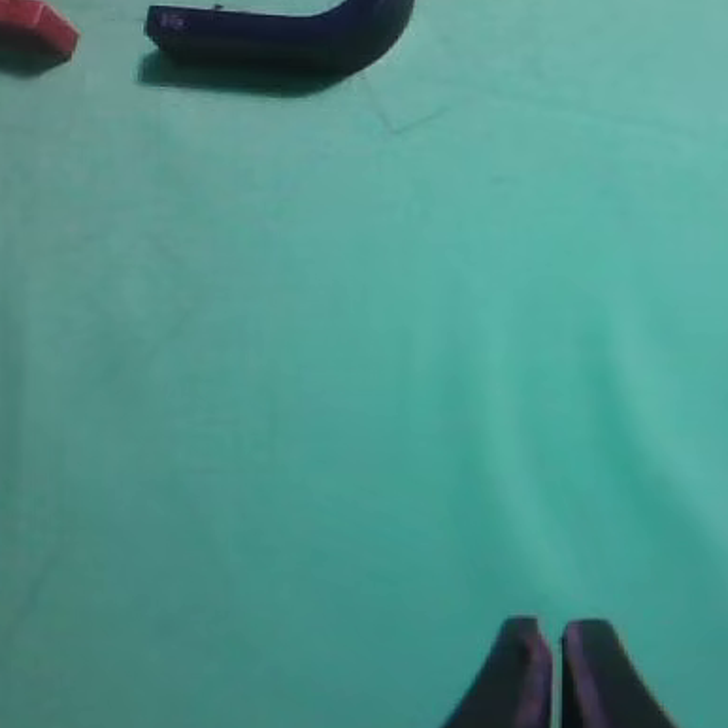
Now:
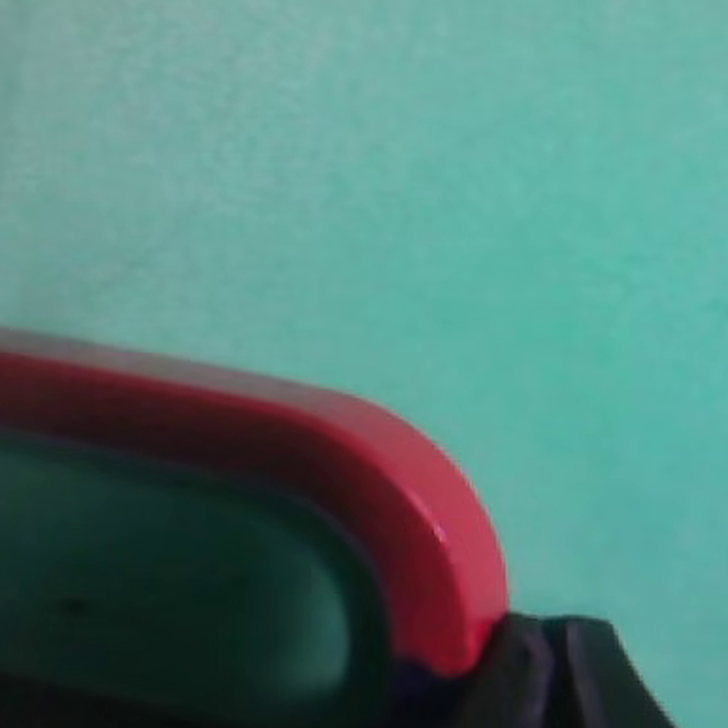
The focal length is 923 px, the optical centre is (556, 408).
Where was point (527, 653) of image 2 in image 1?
on the gripper
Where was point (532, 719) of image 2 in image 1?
on the gripper
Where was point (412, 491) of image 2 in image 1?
out of view
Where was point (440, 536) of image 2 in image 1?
out of view
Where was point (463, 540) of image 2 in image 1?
out of view
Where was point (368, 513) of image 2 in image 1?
out of view
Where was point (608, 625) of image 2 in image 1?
on the gripper
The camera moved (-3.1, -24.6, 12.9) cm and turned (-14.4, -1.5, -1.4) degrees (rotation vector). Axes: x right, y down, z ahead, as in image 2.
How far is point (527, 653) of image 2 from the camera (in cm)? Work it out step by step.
Match in image 1: it moves with the camera, so can't triangulate
Estimated depth ≈ 10.2 cm
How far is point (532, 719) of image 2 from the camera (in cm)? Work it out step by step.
Match in image 1: it moves with the camera, so can't triangulate
Estimated depth ≈ 8.8 cm
